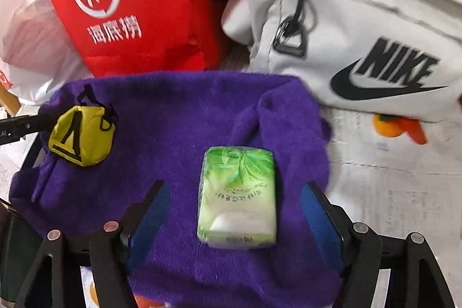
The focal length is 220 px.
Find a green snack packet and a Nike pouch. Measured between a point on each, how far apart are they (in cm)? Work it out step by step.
Green snack packet: at (238, 186), depth ~ 15.3 cm
Nike pouch: at (373, 37), depth ~ 14.7 cm
Gap in the image plane ~ 16.9 cm
Depth gap = 15.3 - 14.7 = 0.6 cm
Straight-line distance = sqrt(gap in the image plane**2 + depth gap**2) = sqrt(16.9**2 + 0.6**2) = 16.9 cm
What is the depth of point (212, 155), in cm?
16.9
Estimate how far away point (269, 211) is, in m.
0.140
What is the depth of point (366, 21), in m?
0.142
